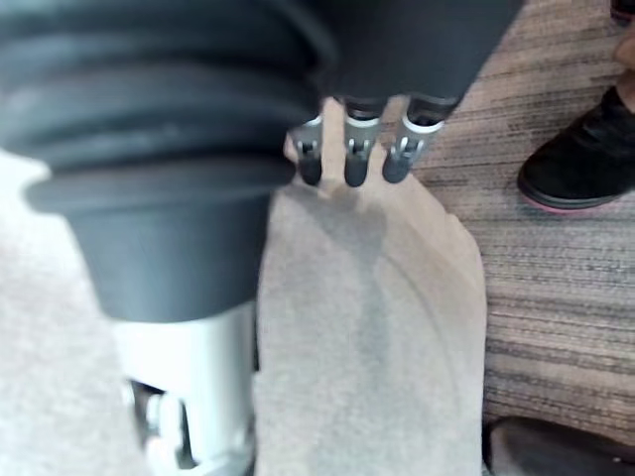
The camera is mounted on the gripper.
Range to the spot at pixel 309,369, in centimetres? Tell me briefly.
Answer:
The spot at pixel 309,369 appears at a camera distance of 12.6 cm.
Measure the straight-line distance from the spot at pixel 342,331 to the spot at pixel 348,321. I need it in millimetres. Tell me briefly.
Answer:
Straight-line distance, the spot at pixel 342,331 to the spot at pixel 348,321: 7 mm.
